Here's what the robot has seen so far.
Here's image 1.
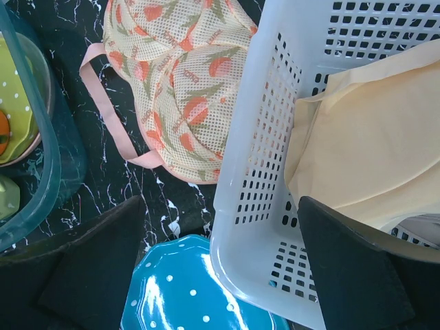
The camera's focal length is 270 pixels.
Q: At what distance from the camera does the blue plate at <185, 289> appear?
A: 31.6cm
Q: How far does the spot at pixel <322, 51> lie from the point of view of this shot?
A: 27.2cm
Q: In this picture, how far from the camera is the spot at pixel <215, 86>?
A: 28.0cm
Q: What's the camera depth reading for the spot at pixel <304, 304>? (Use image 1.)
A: 19.3cm
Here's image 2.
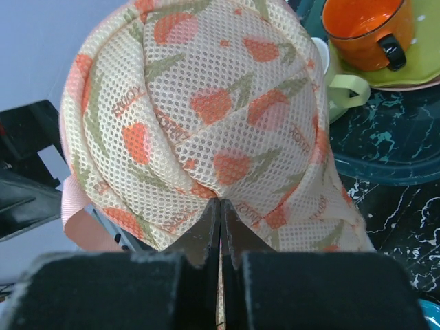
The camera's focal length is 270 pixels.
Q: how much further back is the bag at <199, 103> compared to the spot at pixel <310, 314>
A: 9.8cm
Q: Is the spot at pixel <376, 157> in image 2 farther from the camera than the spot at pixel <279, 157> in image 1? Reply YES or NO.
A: YES
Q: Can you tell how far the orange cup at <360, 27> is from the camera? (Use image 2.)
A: 33.3cm
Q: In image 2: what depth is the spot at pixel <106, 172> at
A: 14.4cm
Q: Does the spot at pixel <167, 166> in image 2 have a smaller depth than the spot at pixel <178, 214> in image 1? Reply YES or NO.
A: YES
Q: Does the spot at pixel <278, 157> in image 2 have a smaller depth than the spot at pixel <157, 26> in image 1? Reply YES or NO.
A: YES
